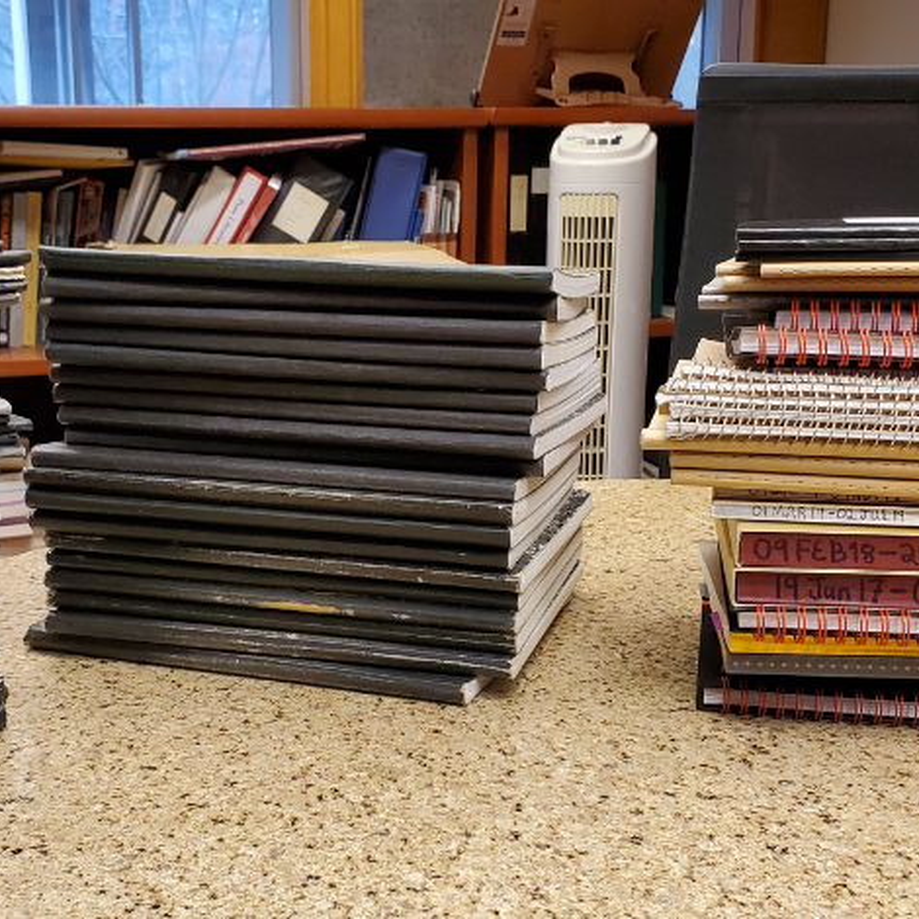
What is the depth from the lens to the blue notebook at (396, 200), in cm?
257.8
